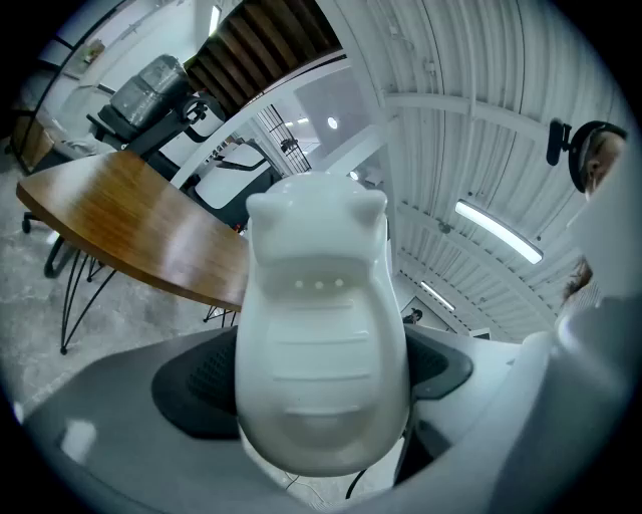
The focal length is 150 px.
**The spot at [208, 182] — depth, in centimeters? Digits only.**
124.7

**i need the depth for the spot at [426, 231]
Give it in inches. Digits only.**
111.6

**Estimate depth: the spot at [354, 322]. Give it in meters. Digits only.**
0.076

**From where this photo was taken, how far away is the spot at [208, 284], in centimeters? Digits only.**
34.4

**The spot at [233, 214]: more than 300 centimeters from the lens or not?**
No.

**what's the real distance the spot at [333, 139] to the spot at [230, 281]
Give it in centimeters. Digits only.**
721.3

